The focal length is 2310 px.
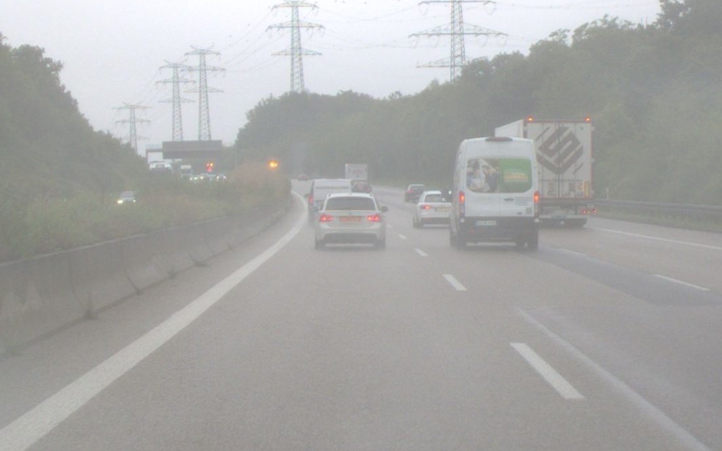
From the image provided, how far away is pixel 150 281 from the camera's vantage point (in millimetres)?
32452

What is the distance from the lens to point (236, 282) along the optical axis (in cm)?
3673

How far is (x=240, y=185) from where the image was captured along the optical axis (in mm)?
62636

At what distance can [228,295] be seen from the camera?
107 ft

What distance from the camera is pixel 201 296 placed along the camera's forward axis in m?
31.8

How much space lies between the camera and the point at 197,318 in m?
27.0
